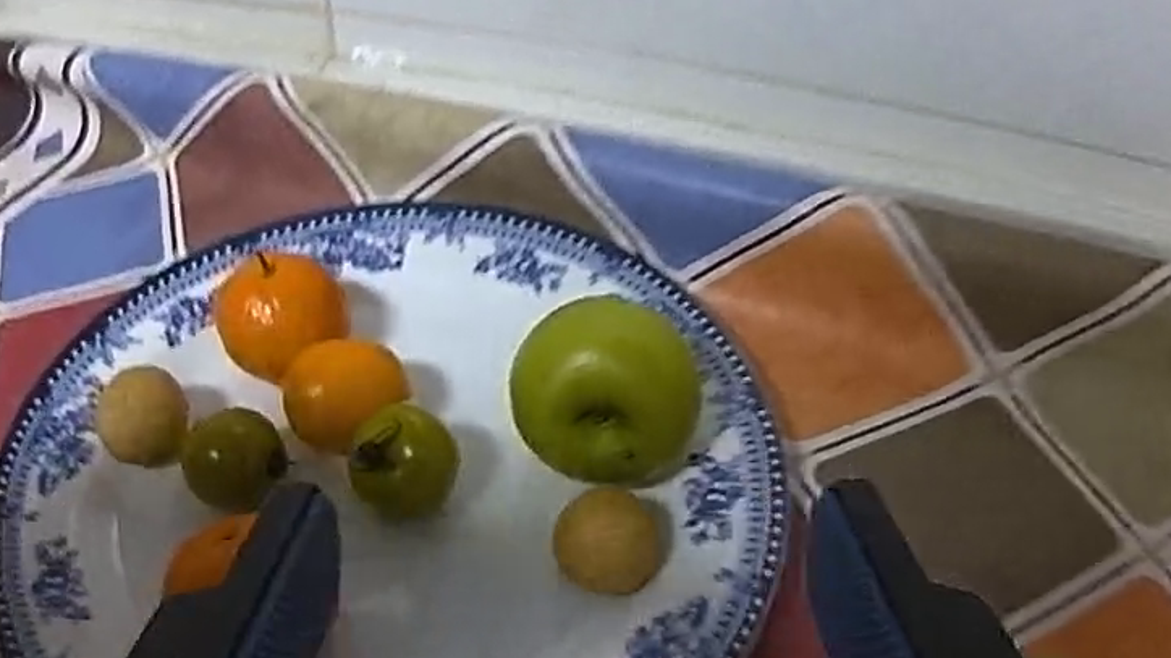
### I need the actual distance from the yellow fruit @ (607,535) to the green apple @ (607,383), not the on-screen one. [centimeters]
3.7 centimeters

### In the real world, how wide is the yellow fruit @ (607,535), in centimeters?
2.7 centimeters

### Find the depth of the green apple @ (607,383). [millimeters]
239 millimeters

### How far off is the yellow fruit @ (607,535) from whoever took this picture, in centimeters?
22.8 centimeters

